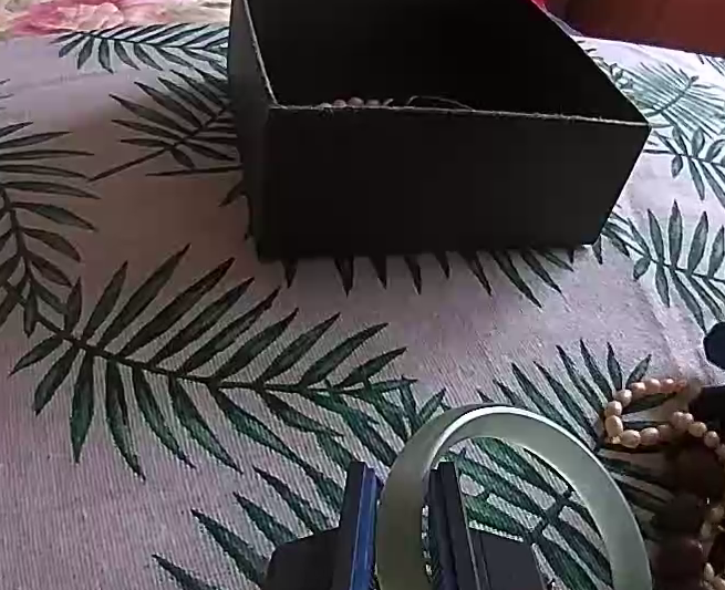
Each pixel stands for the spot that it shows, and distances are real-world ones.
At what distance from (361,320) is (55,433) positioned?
95mm

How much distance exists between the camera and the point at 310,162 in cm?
19.0

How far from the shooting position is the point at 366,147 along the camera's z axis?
19.1 centimetres

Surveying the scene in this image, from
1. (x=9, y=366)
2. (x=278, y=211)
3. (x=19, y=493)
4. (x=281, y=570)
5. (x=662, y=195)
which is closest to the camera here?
(x=281, y=570)

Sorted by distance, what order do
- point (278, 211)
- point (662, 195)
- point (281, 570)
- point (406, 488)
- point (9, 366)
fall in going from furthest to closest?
point (662, 195) → point (278, 211) → point (9, 366) → point (406, 488) → point (281, 570)

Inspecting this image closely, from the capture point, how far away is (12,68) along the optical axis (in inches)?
11.15

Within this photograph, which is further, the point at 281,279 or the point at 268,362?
the point at 281,279

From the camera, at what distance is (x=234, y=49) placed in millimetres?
251

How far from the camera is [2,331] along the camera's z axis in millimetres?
180

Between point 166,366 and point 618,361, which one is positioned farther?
point 618,361

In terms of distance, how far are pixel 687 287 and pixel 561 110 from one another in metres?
0.09

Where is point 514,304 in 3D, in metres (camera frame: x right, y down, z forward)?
(0.050, 0.003, 0.221)

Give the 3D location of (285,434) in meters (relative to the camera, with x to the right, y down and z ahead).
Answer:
(-0.020, 0.036, 0.173)

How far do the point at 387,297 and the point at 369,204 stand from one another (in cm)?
3.0

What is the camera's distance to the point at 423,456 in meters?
0.13

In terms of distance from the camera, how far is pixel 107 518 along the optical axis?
148 millimetres

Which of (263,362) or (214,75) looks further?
(214,75)

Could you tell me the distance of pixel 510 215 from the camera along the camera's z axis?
22.6cm

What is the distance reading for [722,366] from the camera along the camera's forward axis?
206 mm

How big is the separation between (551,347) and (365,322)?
60mm

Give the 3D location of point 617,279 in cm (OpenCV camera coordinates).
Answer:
(9.4, -0.6, 23.9)

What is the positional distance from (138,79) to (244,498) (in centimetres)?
20.9
